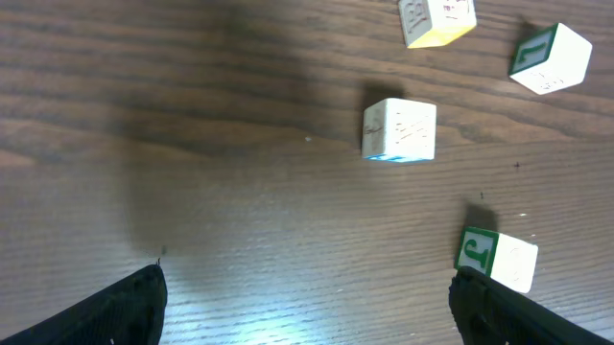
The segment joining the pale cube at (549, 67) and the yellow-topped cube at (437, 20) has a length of 87 mm.
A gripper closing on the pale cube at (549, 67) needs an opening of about 45 mm.
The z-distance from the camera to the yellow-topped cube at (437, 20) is 173 mm.
